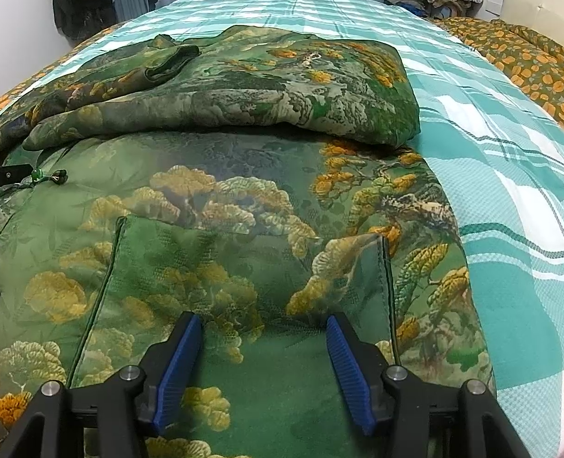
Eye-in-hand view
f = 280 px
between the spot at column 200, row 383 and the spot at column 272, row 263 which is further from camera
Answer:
The spot at column 272, row 263
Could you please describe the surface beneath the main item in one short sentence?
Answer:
It is lying on a teal and white checked cloth.
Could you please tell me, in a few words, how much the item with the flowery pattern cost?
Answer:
The photo can't show its price.
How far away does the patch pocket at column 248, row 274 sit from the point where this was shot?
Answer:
Roughly 11.0 cm
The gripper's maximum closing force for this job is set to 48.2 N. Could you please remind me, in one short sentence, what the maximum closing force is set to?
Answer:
The maximum closing force is set to 48.2 N.
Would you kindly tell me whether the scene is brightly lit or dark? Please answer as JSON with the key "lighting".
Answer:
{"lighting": "brightly lit"}
